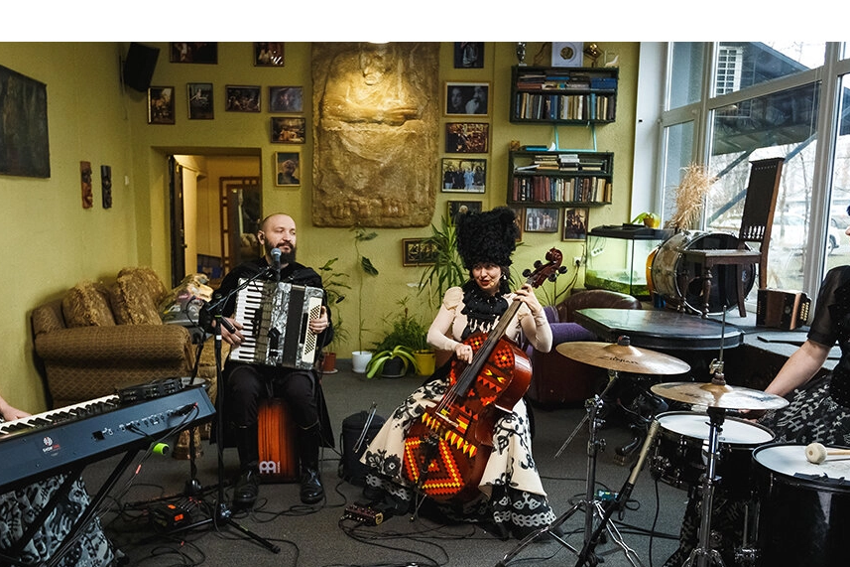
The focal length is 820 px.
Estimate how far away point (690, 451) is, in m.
2.467
